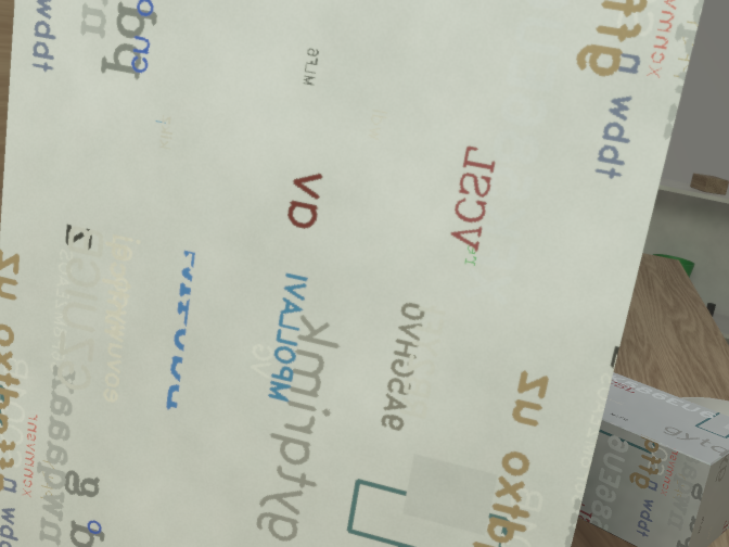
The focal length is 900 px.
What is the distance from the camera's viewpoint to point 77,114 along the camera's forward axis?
0.295 meters

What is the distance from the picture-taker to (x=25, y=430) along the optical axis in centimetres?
32.5

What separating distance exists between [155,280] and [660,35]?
6.88 inches

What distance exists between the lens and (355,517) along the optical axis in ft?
0.986

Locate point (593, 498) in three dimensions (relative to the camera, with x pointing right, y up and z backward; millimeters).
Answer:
(145, -142, -564)

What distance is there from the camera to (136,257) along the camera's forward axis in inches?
11.82

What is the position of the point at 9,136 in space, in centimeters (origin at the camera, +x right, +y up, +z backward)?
(-11.9, 4.6, -30.2)

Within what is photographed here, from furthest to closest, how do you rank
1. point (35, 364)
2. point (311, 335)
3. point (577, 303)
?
point (35, 364)
point (311, 335)
point (577, 303)

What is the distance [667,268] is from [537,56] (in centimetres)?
128.1

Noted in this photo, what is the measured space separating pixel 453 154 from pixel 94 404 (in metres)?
0.154

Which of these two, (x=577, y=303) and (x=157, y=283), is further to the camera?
(x=157, y=283)

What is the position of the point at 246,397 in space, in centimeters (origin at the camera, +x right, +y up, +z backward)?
(-3.9, -4.2, -30.1)

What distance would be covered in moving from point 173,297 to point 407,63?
0.110 metres

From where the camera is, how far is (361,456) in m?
0.296

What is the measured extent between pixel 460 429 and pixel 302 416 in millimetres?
53

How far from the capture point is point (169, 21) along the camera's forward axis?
0.281 metres

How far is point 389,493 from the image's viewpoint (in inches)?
11.65

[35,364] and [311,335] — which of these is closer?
[311,335]

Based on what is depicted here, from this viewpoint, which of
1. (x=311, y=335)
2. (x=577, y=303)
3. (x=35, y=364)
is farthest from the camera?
(x=35, y=364)

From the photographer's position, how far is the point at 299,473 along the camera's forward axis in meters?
0.302

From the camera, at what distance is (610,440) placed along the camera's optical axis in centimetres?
55.4

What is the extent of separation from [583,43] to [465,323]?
90 millimetres
